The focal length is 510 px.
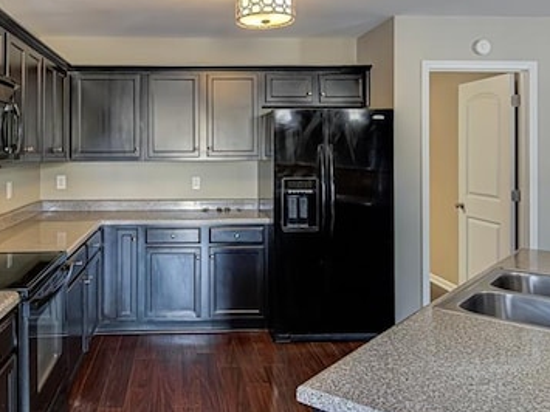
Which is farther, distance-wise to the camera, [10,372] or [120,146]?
[120,146]

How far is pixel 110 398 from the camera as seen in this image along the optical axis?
2.95 metres

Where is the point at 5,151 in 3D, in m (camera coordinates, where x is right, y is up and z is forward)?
(-1.34, 0.27, 2.35)

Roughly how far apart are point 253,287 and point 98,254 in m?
1.23

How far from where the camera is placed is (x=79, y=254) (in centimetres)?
301

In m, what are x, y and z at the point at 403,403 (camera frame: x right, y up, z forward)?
(0.27, -0.42, 1.19)

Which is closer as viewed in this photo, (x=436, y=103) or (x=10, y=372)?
(x=10, y=372)

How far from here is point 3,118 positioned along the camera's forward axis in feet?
7.66

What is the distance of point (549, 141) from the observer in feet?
14.1

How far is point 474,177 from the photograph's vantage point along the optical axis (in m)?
4.89

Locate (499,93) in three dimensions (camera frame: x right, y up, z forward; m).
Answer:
(1.82, 0.94, 4.48)

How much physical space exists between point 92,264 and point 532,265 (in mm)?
2568

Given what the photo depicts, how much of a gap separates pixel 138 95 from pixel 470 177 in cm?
308

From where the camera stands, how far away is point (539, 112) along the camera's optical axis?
14.0 feet

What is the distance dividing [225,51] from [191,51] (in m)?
0.31

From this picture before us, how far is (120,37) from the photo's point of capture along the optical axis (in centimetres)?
428

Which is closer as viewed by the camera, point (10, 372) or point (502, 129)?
point (10, 372)

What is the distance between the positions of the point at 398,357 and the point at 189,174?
3.36m

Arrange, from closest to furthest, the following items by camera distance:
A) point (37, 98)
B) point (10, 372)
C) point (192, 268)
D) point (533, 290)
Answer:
point (10, 372) < point (533, 290) < point (37, 98) < point (192, 268)

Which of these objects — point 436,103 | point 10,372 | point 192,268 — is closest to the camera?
point 10,372

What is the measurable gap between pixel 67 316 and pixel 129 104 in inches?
80.1

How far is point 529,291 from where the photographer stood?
237 centimetres

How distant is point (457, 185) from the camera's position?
537 cm
